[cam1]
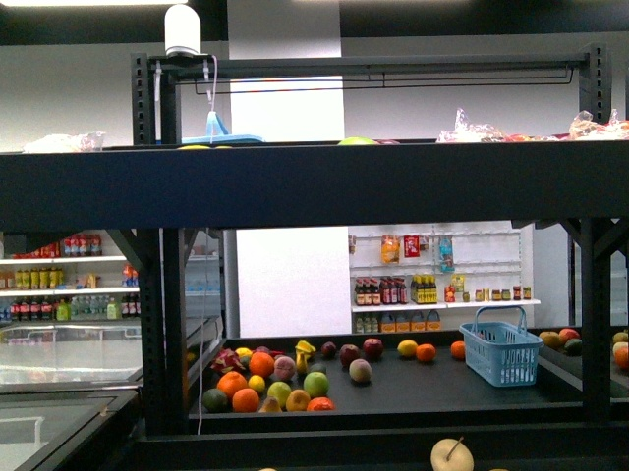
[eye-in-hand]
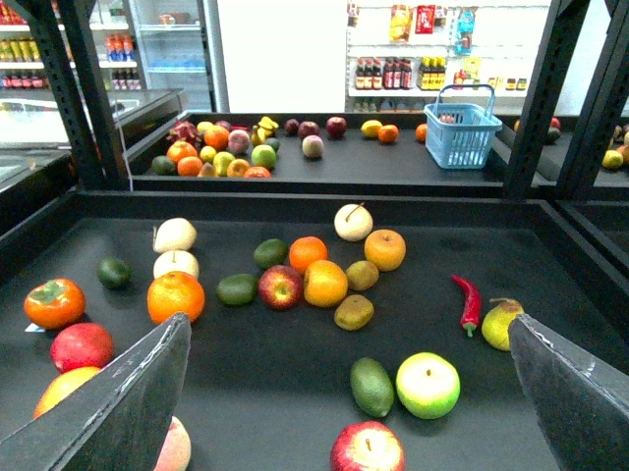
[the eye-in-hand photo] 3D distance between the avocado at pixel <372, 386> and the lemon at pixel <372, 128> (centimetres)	139.5
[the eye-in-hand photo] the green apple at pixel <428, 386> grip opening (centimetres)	8.4
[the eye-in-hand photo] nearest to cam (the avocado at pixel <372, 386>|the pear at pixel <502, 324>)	avocado
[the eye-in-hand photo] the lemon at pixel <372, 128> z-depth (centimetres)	172.2
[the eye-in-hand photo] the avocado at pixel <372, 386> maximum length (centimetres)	8.2
